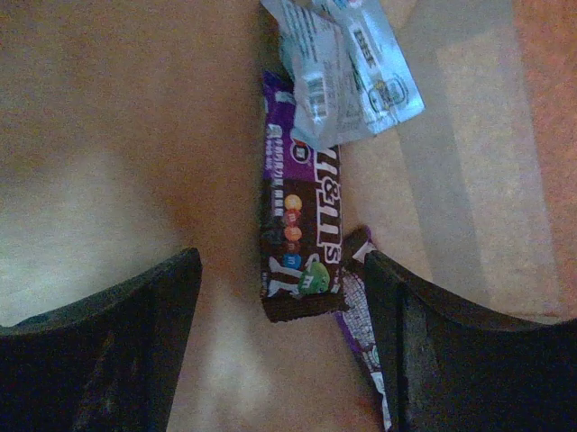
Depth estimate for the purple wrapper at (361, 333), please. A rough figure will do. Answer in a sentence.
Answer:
The depth of the purple wrapper at (361, 333) is 22 cm.
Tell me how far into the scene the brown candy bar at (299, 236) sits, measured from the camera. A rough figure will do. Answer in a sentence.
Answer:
As far as I can tell, the brown candy bar at (299, 236) is 18 cm from the camera.
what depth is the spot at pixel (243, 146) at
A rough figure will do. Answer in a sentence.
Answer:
The spot at pixel (243, 146) has a depth from the camera of 17 cm.
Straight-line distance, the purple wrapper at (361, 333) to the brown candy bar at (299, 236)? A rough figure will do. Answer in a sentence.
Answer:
The real-world distance between the purple wrapper at (361, 333) and the brown candy bar at (299, 236) is approximately 8 cm.
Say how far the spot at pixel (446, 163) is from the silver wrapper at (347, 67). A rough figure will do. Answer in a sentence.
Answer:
The Euclidean distance from the spot at pixel (446, 163) to the silver wrapper at (347, 67) measures 9 cm.
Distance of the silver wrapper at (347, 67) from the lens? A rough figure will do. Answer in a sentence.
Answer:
The silver wrapper at (347, 67) sits 19 cm from the camera.
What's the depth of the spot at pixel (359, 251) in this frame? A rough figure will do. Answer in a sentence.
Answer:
The distance between the camera and the spot at pixel (359, 251) comes out to 23 cm.
